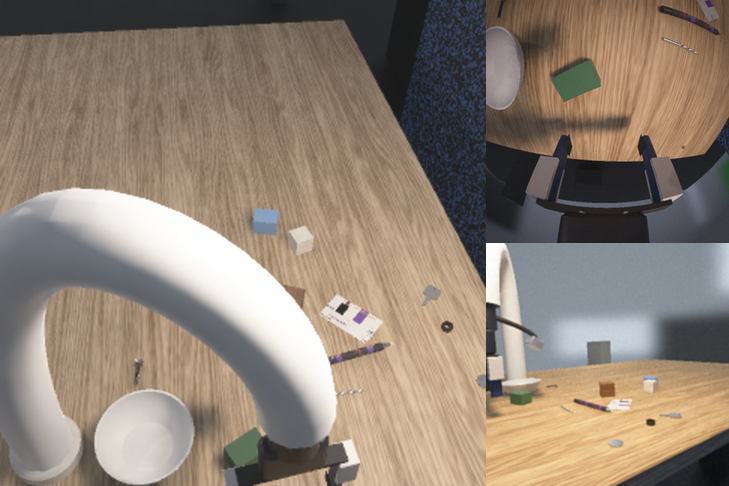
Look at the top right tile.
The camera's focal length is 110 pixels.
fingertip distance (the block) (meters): 0.08
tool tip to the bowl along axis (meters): 0.04
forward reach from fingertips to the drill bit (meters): 0.04
